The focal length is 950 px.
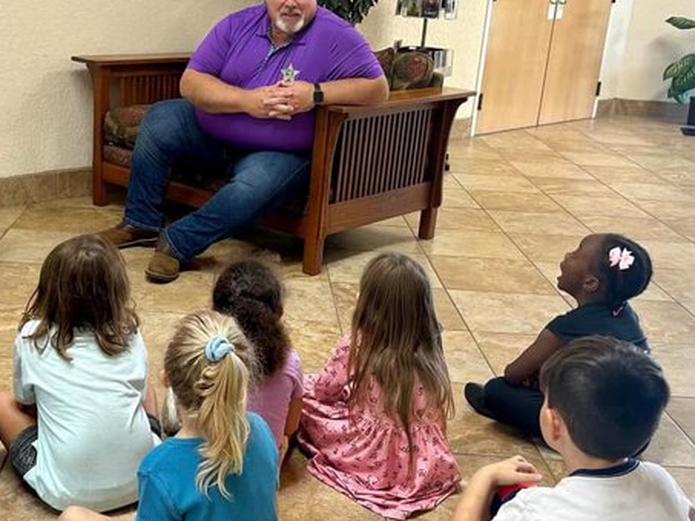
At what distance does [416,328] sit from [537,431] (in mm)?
629

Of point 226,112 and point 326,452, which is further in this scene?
point 226,112

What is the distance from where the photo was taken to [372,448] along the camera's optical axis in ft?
7.27

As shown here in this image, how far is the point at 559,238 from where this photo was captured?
4.60m

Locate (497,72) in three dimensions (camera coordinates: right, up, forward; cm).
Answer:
(112, 142, 740)

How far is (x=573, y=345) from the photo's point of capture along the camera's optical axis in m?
1.48

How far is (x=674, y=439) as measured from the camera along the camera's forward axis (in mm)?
2696

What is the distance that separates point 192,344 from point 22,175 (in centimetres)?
306

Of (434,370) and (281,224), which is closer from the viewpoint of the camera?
(434,370)

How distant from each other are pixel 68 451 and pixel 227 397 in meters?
0.58

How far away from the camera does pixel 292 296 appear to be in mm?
3455

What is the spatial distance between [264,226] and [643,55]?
5.96 meters

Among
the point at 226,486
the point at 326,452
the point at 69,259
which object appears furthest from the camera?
the point at 326,452

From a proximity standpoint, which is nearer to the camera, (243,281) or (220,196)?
(243,281)

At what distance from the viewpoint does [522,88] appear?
7728 millimetres

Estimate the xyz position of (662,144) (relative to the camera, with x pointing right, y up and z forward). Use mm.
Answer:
(2374, 876, 7567)

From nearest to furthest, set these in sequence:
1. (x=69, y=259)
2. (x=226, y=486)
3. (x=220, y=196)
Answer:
1. (x=226, y=486)
2. (x=69, y=259)
3. (x=220, y=196)

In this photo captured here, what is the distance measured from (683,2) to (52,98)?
20.5ft

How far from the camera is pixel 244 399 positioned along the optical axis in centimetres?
151

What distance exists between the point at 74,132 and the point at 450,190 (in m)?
2.14

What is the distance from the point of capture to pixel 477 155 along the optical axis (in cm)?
658

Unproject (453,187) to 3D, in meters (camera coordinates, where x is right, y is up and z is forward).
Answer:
(0.60, 0.41, 5.54)

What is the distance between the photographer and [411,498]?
7.14 feet
